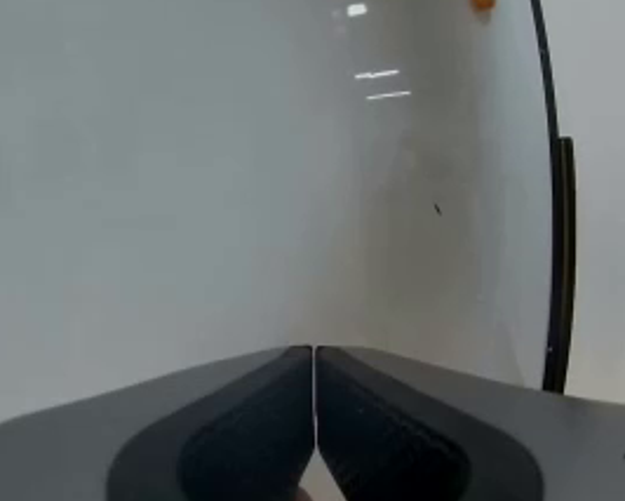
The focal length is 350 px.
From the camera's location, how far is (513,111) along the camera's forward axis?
0.882 feet

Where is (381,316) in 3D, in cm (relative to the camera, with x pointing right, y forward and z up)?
(4.3, 22.3, -4.2)

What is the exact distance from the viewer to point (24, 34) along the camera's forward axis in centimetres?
10.5

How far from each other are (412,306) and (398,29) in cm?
18.4

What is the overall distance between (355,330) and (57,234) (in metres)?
0.16

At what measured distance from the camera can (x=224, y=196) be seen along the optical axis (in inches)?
6.34

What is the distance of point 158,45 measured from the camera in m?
0.13

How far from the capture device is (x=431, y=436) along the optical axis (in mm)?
69

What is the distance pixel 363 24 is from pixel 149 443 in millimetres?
216

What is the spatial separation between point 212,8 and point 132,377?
0.577 ft

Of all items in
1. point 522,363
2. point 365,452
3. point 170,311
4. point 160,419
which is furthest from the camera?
point 522,363

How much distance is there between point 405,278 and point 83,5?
23.0 centimetres

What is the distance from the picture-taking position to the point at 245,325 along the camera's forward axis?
0.18 m

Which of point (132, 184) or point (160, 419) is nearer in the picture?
point (160, 419)

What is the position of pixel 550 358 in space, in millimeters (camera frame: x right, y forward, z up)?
(271, 367, -135)

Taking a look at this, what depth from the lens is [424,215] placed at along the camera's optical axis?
0.23 meters

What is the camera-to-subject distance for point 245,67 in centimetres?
15.4

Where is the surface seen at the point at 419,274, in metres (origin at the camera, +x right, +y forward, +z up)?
(0.071, 0.234, -0.017)

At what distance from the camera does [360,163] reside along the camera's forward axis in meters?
0.20

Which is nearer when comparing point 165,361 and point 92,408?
point 92,408

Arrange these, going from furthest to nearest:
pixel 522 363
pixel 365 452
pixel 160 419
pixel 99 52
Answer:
pixel 522 363 > pixel 99 52 > pixel 365 452 > pixel 160 419

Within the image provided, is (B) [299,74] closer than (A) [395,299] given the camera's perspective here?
Yes

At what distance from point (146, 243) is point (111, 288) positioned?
24mm
